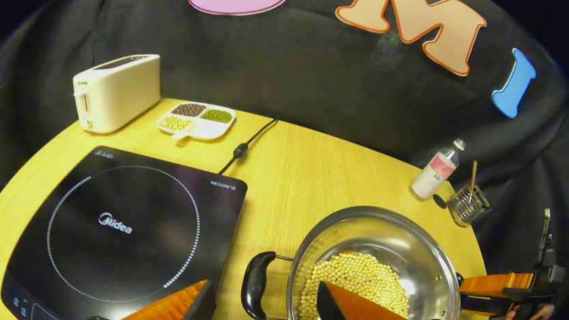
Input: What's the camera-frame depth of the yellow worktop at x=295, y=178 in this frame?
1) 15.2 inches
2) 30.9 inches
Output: 1
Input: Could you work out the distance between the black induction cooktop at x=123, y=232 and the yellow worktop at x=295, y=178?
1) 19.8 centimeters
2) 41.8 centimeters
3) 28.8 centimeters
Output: 3
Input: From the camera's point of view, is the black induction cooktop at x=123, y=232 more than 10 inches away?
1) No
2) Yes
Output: 1
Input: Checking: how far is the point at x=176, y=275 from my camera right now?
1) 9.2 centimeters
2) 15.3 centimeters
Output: 2
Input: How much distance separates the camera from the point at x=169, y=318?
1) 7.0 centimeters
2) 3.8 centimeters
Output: 1
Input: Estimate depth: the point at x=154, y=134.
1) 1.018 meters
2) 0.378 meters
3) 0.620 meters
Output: 2
